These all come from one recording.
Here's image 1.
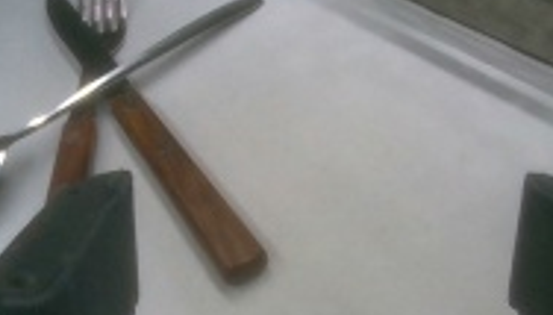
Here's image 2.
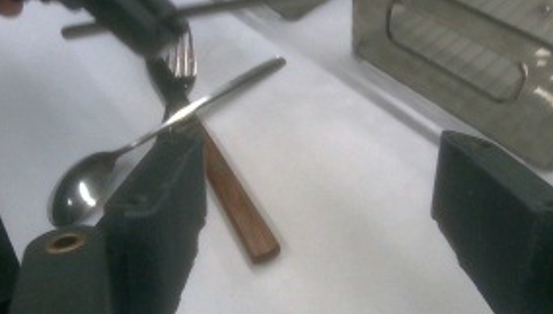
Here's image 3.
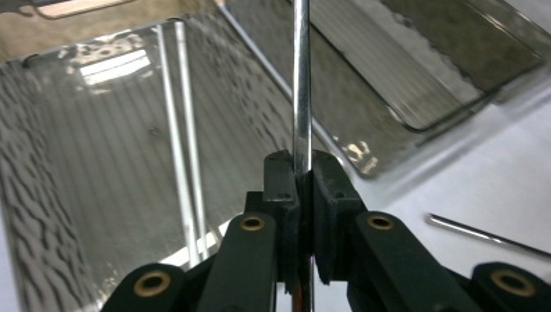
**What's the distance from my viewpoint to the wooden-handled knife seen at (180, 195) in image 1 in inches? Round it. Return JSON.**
{"result_in": 9}

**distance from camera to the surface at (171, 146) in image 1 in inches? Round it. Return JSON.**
{"result_in": 9}

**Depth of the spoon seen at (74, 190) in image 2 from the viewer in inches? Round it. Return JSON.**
{"result_in": 10}

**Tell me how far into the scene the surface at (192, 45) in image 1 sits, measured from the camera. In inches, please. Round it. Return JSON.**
{"result_in": 11}

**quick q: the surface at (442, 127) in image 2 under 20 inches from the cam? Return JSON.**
{"result": true}

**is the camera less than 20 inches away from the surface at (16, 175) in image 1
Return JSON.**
{"result": true}

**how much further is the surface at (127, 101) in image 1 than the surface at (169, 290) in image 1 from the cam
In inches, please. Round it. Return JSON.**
{"result_in": 2}

